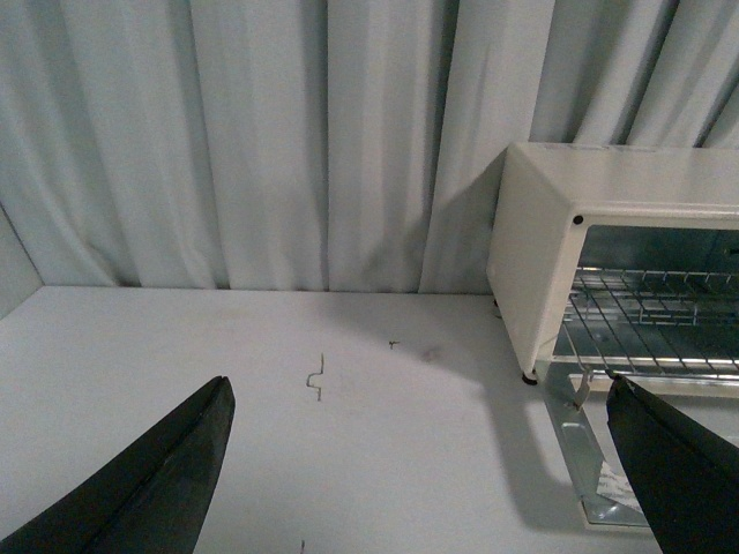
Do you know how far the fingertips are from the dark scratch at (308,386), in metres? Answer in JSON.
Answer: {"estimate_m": 0.383}
